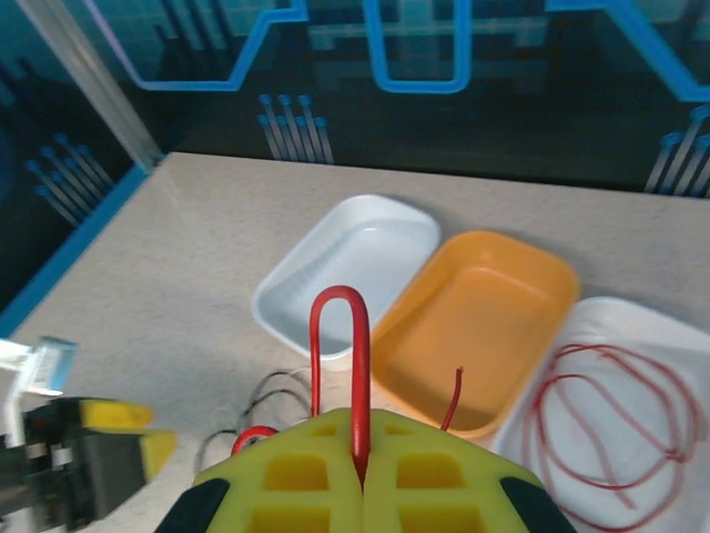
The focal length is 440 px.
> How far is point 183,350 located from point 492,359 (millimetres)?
About 406 mm
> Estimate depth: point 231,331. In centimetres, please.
About 59.9 cm
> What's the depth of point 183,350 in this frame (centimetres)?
About 59.6 cm
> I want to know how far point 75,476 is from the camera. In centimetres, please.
About 29.5 cm
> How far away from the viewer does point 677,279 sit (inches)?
About 20.6 in
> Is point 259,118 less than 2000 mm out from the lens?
Yep
